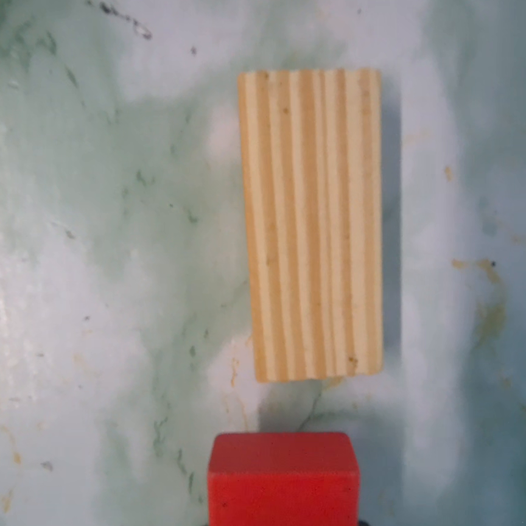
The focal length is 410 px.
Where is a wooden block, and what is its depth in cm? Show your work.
Position in the image: (312, 140)
Edge pixels: (247, 226), (381, 223)
Span in pixels = sqrt((381 - 247)^2 + (226 - 223)^2) = 134 px
Actual span ≈ 2.8 cm
Distance = focal length * actual span / span in pixels = 410 * 2.8 / 134 = 8.6 cm
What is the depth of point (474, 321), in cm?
10.7
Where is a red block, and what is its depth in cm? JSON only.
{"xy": [284, 481], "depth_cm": 7.9}
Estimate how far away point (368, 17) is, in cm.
9.3
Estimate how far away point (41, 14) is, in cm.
8.8
